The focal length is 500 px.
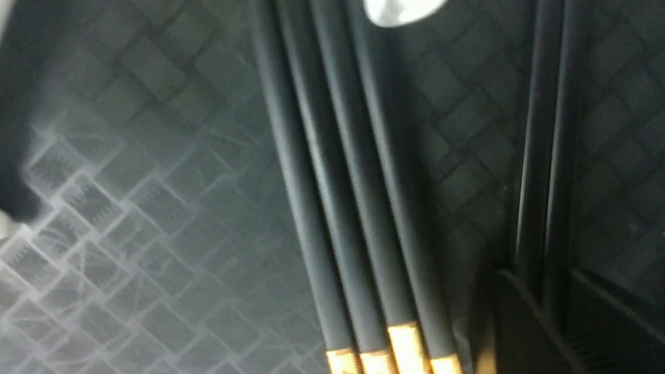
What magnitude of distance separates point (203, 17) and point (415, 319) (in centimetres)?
8.7

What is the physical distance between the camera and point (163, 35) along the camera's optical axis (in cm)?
11.6

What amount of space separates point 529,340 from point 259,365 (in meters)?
0.075

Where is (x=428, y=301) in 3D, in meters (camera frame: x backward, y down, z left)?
(-0.122, 0.028, -0.023)

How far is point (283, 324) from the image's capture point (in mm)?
135

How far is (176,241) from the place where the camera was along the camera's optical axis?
0.126 metres

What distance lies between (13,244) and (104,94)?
4.4cm

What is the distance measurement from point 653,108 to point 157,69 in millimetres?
121

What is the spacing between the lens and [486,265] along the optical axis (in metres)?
0.133

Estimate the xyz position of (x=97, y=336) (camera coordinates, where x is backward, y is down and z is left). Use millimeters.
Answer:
(-132, 39, 61)

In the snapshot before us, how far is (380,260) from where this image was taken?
4.78 inches

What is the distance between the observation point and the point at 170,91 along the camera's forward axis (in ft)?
0.392

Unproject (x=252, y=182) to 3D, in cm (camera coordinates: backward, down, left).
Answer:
(-12.5, -0.1, 2.0)

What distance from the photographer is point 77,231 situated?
0.124 metres

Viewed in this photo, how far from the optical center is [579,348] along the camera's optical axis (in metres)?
0.106

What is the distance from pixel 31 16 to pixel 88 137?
29mm

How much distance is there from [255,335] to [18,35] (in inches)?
3.65

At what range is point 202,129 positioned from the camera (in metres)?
0.121
